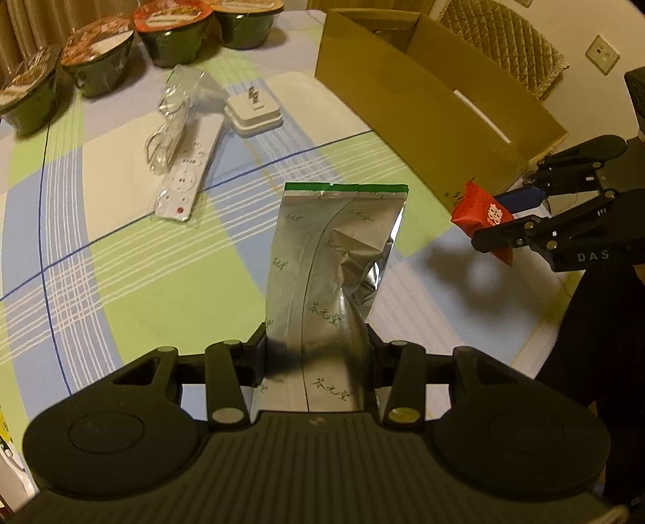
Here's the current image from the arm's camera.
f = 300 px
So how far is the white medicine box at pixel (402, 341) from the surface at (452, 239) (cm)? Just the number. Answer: White medicine box not visible
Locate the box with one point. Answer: (423, 101)
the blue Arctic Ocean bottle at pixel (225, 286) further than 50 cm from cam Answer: Not found
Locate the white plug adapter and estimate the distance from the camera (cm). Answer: (254, 111), 33.0 cm
